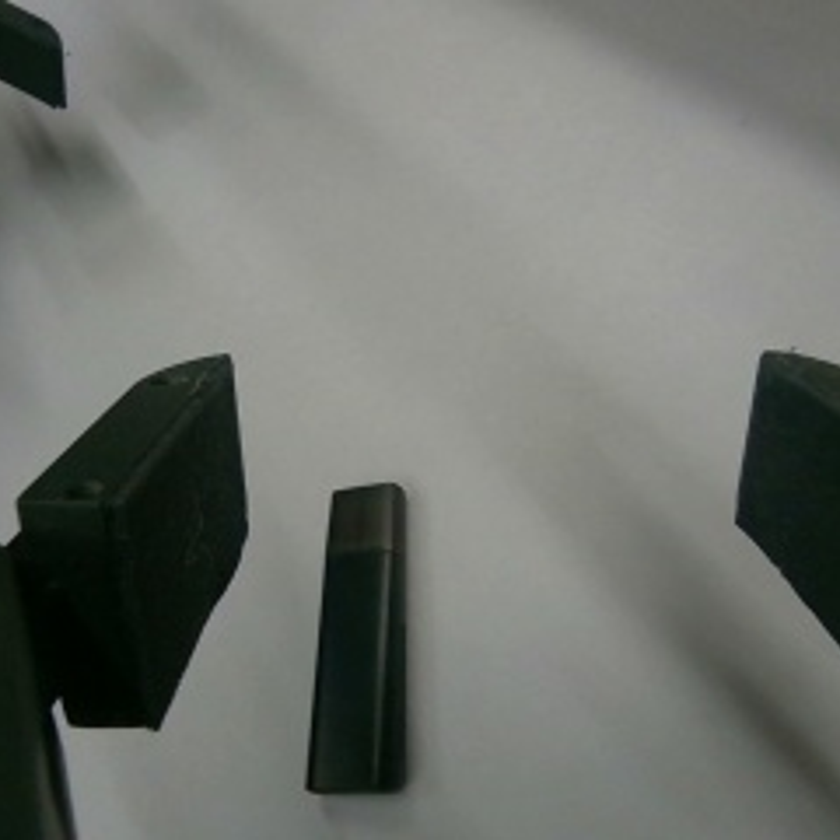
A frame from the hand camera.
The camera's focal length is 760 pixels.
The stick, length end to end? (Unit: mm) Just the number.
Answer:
59
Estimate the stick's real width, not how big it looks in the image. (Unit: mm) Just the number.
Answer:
17
